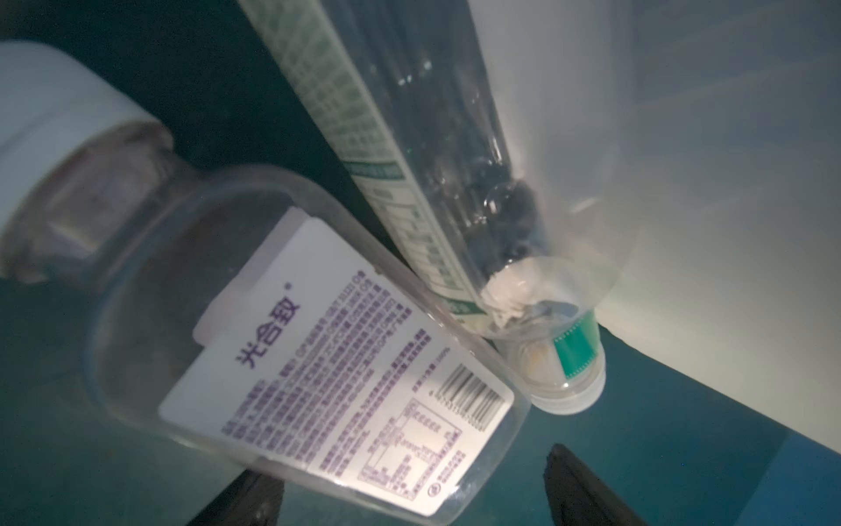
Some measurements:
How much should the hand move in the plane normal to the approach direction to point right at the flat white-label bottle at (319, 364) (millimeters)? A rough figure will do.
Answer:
left 23, then up 39
